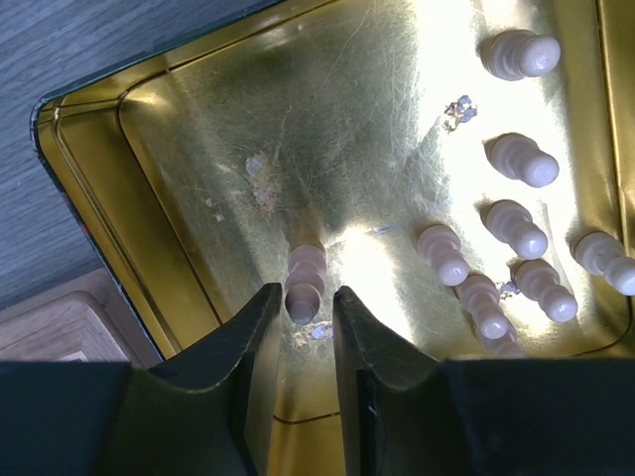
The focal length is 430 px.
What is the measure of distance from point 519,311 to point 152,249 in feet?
0.50

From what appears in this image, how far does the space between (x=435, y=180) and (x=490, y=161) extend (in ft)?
0.07

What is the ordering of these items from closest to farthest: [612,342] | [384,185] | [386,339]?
[386,339] → [384,185] → [612,342]

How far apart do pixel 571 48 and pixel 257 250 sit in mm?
136

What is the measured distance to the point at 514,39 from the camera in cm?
13.3

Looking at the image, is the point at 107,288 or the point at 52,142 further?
the point at 107,288

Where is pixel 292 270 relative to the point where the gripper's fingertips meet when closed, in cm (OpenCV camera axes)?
(-0.5, -0.7, 1.9)

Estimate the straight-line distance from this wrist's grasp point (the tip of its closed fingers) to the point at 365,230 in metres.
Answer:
0.04

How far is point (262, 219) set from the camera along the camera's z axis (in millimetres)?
175

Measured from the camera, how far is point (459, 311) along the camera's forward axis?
18.6 centimetres

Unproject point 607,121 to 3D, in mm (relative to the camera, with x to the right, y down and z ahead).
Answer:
(104, -42, 153)

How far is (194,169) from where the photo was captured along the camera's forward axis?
168 mm

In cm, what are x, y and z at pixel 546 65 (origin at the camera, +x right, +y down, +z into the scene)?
(6.5, -4.9, 12.3)

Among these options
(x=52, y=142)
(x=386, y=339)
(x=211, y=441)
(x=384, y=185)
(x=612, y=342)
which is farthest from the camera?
(x=612, y=342)

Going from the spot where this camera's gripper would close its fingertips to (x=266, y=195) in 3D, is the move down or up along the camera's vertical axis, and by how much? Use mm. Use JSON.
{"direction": "up", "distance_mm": 37}

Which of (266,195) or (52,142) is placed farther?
(266,195)

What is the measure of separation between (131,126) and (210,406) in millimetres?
141

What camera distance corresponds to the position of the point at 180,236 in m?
0.18

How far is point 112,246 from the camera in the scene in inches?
5.12

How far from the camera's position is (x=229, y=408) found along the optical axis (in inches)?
2.41

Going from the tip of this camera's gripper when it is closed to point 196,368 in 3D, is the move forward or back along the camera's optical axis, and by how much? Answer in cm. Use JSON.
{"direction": "back", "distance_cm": 7.4}

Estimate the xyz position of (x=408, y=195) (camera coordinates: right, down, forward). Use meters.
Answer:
(0.035, -0.016, 0.168)

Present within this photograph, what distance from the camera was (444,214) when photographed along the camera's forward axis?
17.0 cm

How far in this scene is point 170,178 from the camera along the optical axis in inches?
6.67

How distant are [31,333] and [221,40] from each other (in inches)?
5.57

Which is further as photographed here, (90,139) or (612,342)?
(612,342)

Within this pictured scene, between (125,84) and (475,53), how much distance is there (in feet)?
0.40
